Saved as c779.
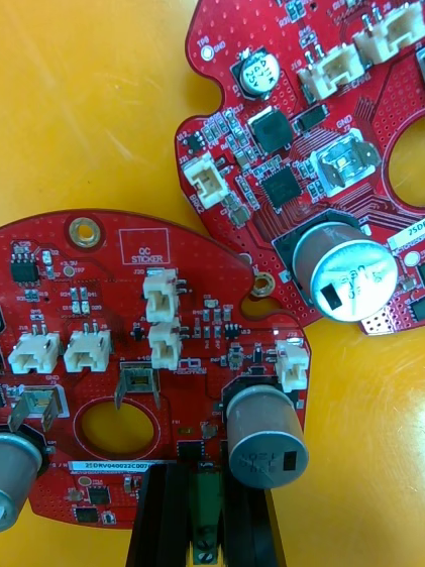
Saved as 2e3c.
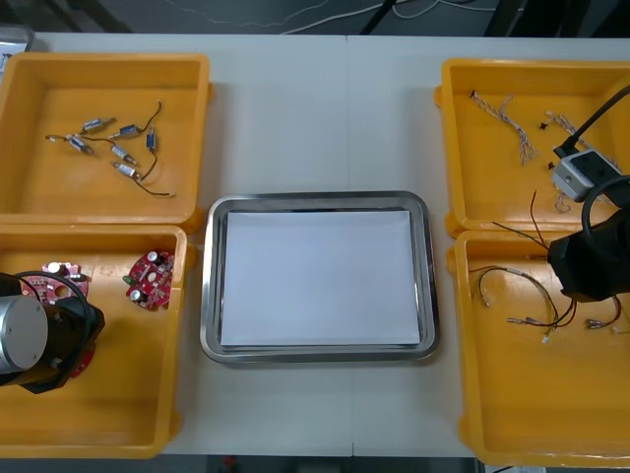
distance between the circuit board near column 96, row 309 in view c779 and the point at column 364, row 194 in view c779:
6.0 cm
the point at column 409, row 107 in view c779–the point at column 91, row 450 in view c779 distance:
10.3 cm
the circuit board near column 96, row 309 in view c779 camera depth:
8.3 cm
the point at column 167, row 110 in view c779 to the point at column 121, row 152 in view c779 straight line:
1.3 cm
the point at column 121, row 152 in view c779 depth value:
8.5 cm
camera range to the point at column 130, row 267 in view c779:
7.9 cm
